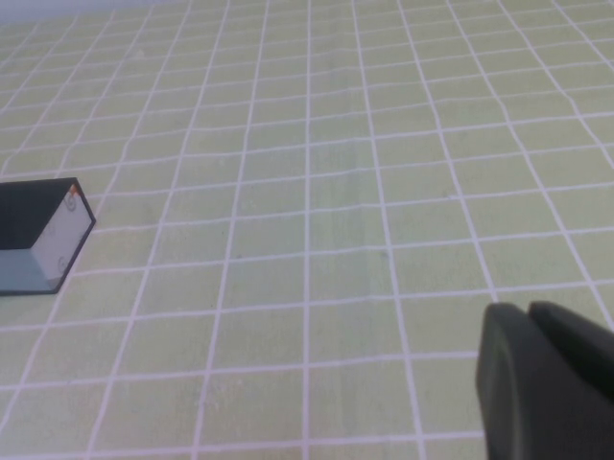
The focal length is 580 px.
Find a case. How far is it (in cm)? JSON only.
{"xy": [44, 235], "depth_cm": 34.7}
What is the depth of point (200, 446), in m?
0.27
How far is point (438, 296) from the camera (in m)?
0.32
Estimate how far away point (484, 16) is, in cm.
60.2
